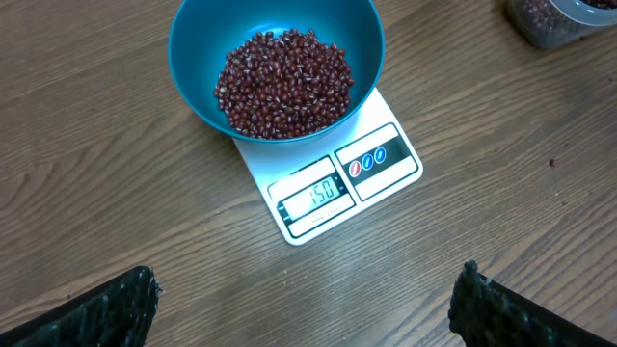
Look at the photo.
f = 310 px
Seen from the camera, the spot at (84, 252) lies at a depth of 29.7 centimeters.
The picture puts the spot at (566, 272) at a depth of 29.9 centimeters.
From the viewpoint of this photo, the spot at (488, 261) is 30.1 centimeters away.
